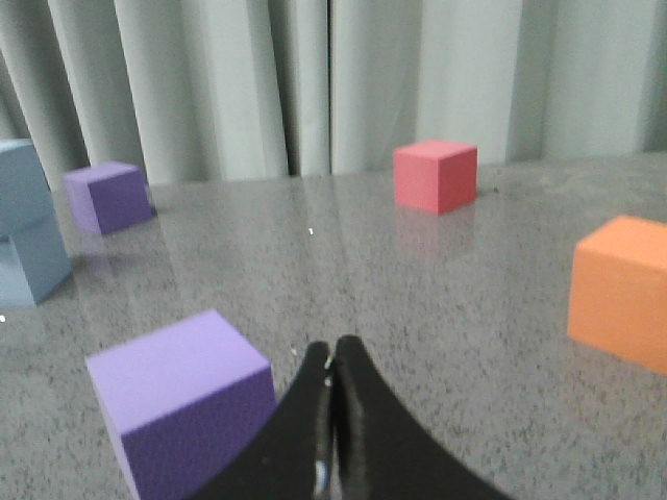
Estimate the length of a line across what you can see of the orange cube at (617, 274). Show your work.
Actual size ≈ 8.3 cm
Edges: (617, 218), (617, 355)
Size in the image = 355 - 218 = 137 px
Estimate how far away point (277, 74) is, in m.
0.672
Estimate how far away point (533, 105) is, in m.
0.676
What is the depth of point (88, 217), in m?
0.543
